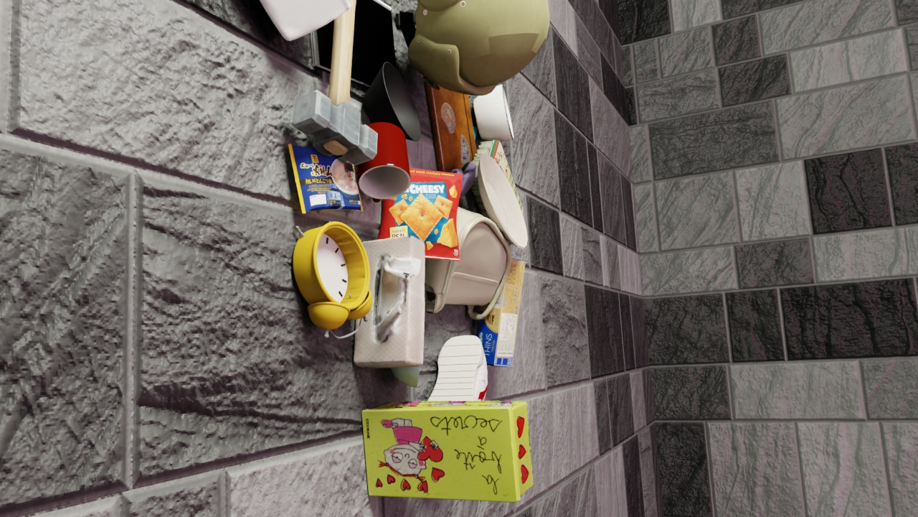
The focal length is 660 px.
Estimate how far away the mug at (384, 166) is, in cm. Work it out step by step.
Opposite edges: (384, 121), (384, 199)
Real size ≈ 11.3 cm
Size in the image = 199 − 121 = 78 px
Distance from the camera = focal length × real size ÷ size in the image = 660 × 11.3 ÷ 78 = 95.6 cm
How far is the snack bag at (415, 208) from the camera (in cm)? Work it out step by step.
Opposite edges: (429, 170), (429, 258)
Real size ≈ 13.6 cm
Size in the image = 258 − 170 = 88 px
Distance from the camera = focal length × real size ÷ size in the image = 660 × 13.6 ÷ 88 = 102.0 cm
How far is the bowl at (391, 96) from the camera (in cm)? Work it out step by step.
Opposite edges: (385, 62), (417, 141)
Real size ≈ 12.9 cm
Size in the image = √((417 − 385)² + (141 − 62)²) = 85 px
Distance from the camera = focal length × real size ÷ size in the image = 660 × 12.9 ÷ 85 = 100.2 cm
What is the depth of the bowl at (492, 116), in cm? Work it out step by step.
Opposite edges: (496, 85), (509, 141)
Real size ≈ 11.7 cm
Size in the image = √((509 − 496)² + (141 − 85)²) = 57 px
Distance from the camera = focal length × real size ÷ size in the image = 660 × 11.7 ÷ 57 = 135.5 cm
